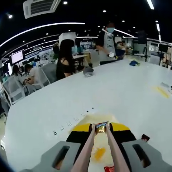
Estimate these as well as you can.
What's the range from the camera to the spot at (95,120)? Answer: 29.6 cm
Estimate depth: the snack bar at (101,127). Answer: 10.1 cm
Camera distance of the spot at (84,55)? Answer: 314.1 cm
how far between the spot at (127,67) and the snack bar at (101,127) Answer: 102.2 cm
